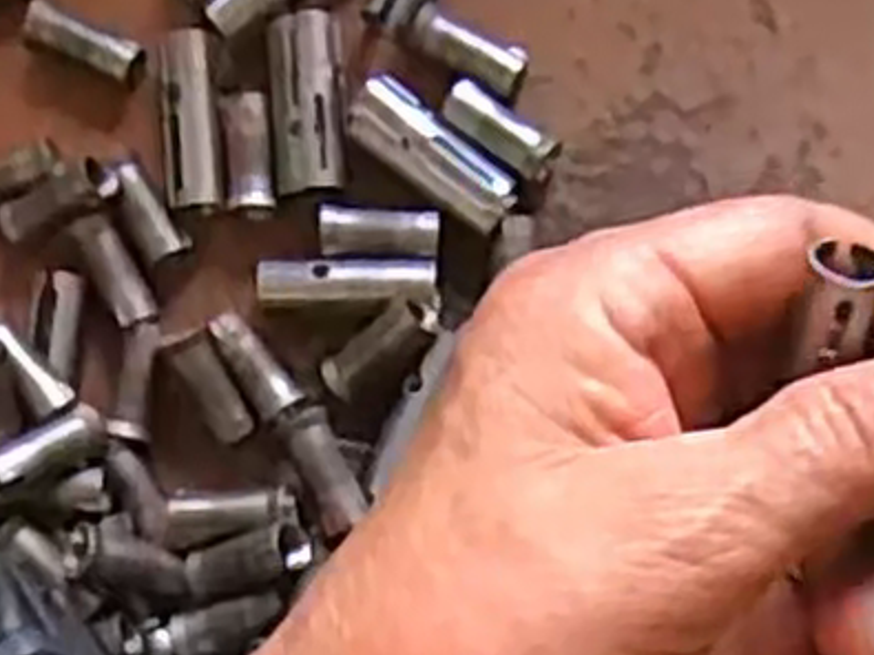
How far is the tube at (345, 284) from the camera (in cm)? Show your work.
Endpoints: (255, 285), (436, 281)
Physical span ≈ 3.7 cm
Span in the image = sqrt((436 - 255)^2 + (285 - 281)^2) = 181 px
Focal length ≈ 1600 px
Depth = focal length * physical span / span in the image = 1600 * 3.7 / 181 = 32.7 cm
